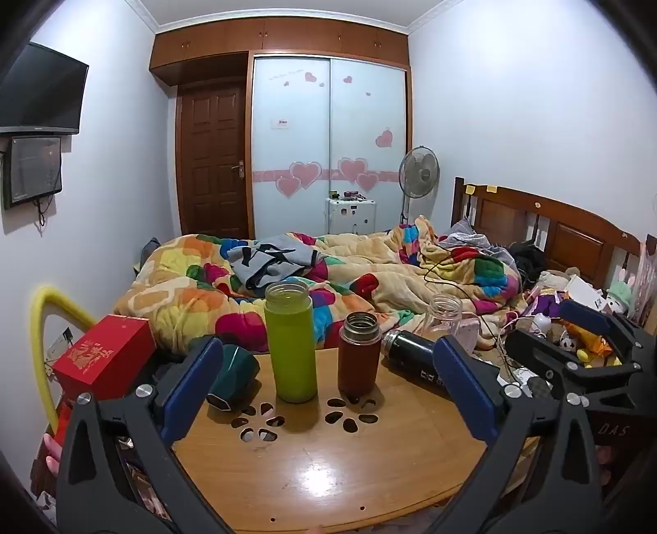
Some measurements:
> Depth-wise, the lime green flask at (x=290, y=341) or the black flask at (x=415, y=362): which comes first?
The lime green flask
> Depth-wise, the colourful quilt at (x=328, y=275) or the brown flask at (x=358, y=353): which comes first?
The brown flask
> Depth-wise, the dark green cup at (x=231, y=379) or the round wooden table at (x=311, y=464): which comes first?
The round wooden table
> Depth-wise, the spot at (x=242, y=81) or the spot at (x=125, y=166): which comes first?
The spot at (x=125, y=166)
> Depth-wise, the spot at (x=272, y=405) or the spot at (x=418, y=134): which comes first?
The spot at (x=272, y=405)
